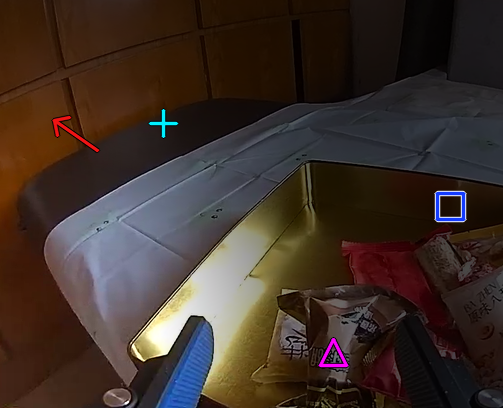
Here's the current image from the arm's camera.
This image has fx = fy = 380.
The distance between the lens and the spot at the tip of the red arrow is 28.4 inches.
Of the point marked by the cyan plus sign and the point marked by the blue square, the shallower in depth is the point marked by the blue square.
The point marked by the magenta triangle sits 6.6 inches from the camera.
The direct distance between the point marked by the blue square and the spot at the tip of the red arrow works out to 29.4 inches.
